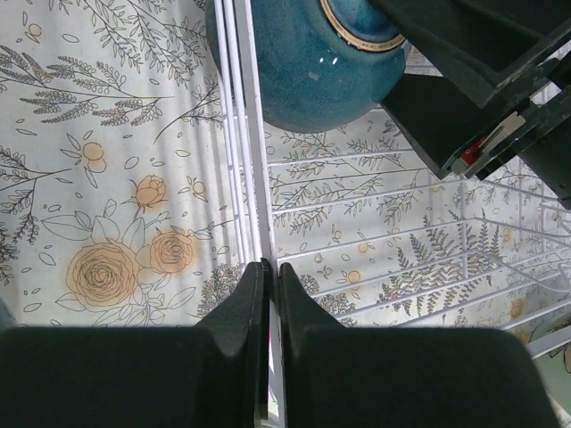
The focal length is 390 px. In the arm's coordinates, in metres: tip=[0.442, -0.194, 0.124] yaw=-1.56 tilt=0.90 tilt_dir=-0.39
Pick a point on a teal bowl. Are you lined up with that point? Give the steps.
Teal bowl: pixel (331, 46)
Where the gripper would land, going straight down: (201, 236)
Offset right in the picture ≈ 0.038 m
Offset up in the picture ≈ 0.096 m
Picture right, in the arm's axes = (cos(yaw), sin(yaw)) = (cos(-1.56), sin(-1.56)) = (0.011, -1.000)
Picture up, in the arm's axes = (-sin(yaw), cos(yaw)) = (1.000, 0.011)
Move = offset right * picture right + offset up * picture up = 0.038 * (0.011, -1.000) + 0.096 * (1.000, 0.011) = (0.096, -0.037) m
Target = tip + move = (0.442, -0.194) + (0.096, -0.037) = (0.538, -0.231) m
Distance to move = sqrt(0.096^2 + (-0.037)^2) = 0.103 m
Lined up (within 0.02 m)? 0.103 >= 0.02, so no
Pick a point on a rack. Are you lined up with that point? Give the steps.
Rack: pixel (551, 263)
Where the gripper would land, going straight down: (201, 236)
Offset right in the picture ≈ 0.379 m
Offset up in the picture ≈ -0.048 m
Picture right, in the arm's axes = (cos(yaw), sin(yaw)) = (cos(-1.56), sin(-1.56)) = (0.011, -1.000)
Picture up, in the arm's axes = (-sin(yaw), cos(yaw)) = (1.000, 0.011)
Move = offset right * picture right + offset up * picture up = 0.379 * (0.011, -1.000) + (-0.048) * (1.000, 0.011) = (-0.044, -0.380) m
Target = tip + move = (0.442, -0.194) + (-0.044, -0.380) = (0.398, -0.574) m
Distance to move = sqrt((-0.044)^2 + (-0.380)^2) = 0.383 m
Lined up (within 0.02 m)? 0.383 >= 0.02, so no
